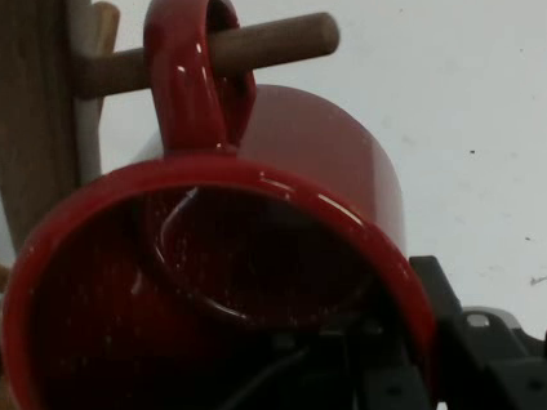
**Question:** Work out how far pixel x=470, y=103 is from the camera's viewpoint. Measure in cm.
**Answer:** It's 58.4 cm away.

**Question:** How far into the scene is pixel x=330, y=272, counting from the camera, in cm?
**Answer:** About 22.6 cm from the camera.

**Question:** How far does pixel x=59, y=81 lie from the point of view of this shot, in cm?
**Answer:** Roughly 18.4 cm from the viewpoint.

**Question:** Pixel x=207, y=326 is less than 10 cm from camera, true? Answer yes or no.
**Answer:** No

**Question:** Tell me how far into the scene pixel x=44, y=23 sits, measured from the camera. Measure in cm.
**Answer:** Approximately 16.9 cm.

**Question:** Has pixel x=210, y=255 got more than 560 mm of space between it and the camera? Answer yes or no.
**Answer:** No

